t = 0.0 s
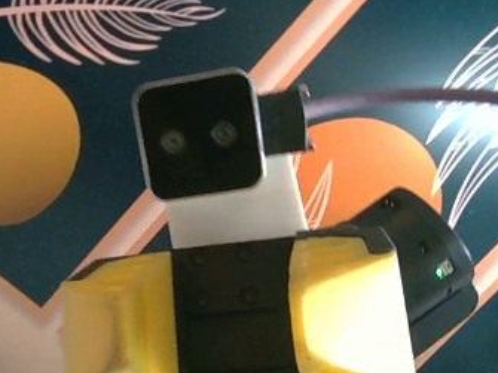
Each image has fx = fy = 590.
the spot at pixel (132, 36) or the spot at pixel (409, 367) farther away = spot at pixel (132, 36)
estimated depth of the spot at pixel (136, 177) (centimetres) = 64
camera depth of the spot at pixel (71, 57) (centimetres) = 61
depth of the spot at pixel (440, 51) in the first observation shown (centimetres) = 68
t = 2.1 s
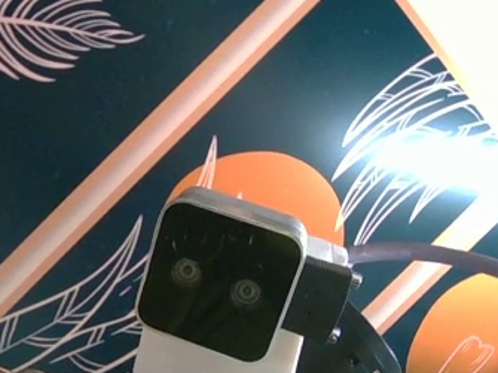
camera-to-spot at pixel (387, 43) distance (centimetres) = 70
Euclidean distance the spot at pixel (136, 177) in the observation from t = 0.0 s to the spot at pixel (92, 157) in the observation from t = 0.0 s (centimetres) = 5
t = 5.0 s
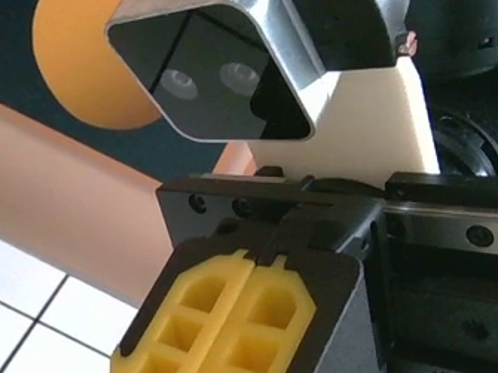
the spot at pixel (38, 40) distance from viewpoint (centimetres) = 62
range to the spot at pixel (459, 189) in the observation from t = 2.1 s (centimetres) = 75
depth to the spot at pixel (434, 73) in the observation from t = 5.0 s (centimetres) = 20
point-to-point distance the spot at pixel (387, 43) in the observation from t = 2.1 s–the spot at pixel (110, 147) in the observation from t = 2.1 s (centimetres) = 33
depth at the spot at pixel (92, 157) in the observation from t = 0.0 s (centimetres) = 63
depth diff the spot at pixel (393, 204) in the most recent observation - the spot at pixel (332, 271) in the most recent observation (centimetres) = 2
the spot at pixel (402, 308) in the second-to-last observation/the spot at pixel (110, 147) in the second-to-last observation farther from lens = spot at pixel (402, 308) in the second-to-last observation
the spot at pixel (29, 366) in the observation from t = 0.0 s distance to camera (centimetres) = 64
